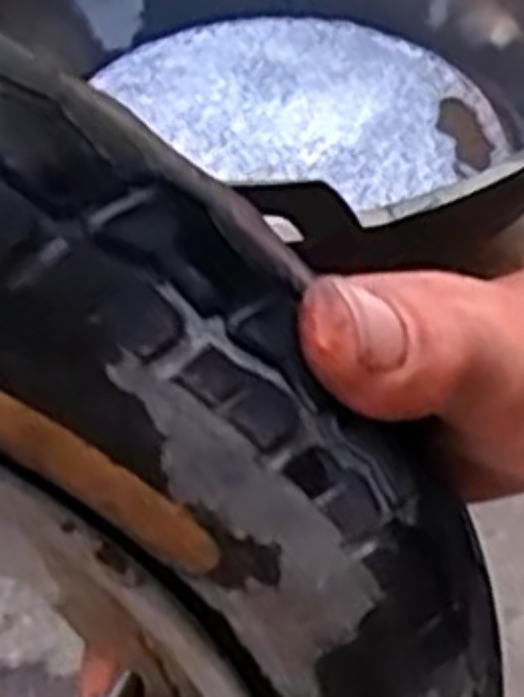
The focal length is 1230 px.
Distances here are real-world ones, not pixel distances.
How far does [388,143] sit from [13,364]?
547 mm

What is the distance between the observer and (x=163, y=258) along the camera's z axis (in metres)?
0.183

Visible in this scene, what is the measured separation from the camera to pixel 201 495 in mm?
195

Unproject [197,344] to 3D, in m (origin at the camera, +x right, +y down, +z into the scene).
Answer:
(-0.009, -0.001, 0.185)

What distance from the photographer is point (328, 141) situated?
705mm

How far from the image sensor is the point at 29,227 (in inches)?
6.80

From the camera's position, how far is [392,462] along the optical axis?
21.2 centimetres

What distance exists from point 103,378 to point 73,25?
1.900 ft

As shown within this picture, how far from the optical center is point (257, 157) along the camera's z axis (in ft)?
2.296

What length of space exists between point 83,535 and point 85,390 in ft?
0.109

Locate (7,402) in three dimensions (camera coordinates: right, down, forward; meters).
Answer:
(-0.037, 0.008, 0.183)

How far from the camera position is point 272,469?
0.639 feet

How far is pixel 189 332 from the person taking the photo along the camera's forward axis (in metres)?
0.185

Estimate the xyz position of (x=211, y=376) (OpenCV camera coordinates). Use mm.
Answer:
(-7, 4, 185)

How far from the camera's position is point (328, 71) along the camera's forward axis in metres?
0.745
